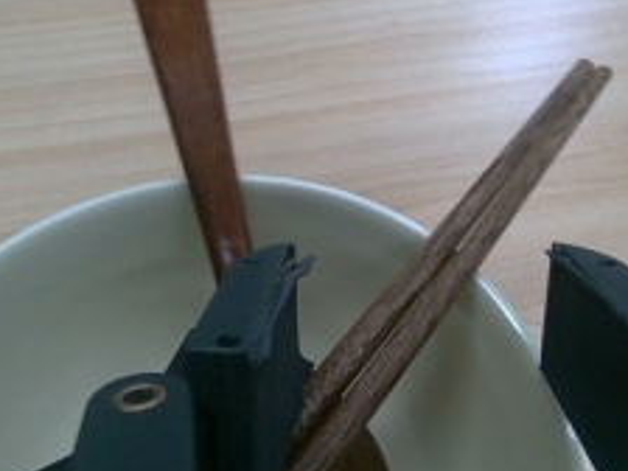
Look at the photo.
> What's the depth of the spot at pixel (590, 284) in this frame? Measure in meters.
The spot at pixel (590, 284) appears at a camera distance of 0.084m.
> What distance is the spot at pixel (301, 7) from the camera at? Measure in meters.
The camera is separated from the spot at pixel (301, 7) by 0.278m.
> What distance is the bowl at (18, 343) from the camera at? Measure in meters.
The z-distance from the camera to the bowl at (18, 343) is 0.125m.
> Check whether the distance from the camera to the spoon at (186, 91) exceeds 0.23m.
nope
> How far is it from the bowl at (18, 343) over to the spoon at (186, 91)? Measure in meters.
The 3D distance between the bowl at (18, 343) and the spoon at (186, 91) comes to 0.060m.
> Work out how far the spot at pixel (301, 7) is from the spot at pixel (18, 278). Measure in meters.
The Euclidean distance from the spot at pixel (301, 7) to the spot at pixel (18, 278) measures 0.199m.
